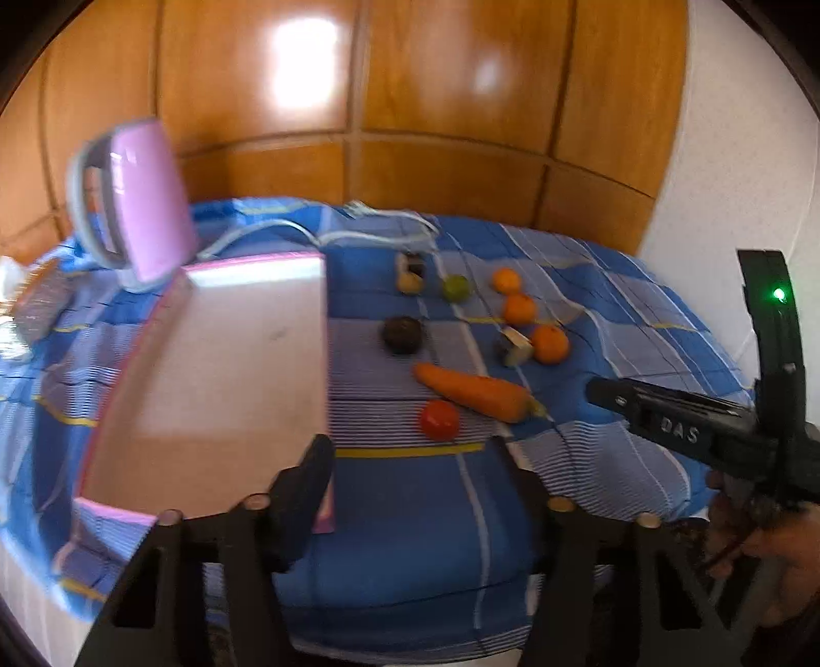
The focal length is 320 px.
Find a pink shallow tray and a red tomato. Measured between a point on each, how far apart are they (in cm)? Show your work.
Pink shallow tray: pixel (218, 401), depth ~ 21.2 cm
Red tomato: pixel (439, 415), depth ~ 20.6 cm
Gap in the image plane ~ 16.9 cm
Depth gap = 21.2 - 20.6 = 0.6 cm
Distance = sqrt(gap in the image plane**2 + depth gap**2) = sqrt(16.9**2 + 0.6**2) = 16.9 cm
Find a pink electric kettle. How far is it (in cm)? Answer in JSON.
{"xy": [160, 239], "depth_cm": 30.0}
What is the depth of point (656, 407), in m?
0.107
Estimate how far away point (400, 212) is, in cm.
50.2
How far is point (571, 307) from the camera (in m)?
0.376
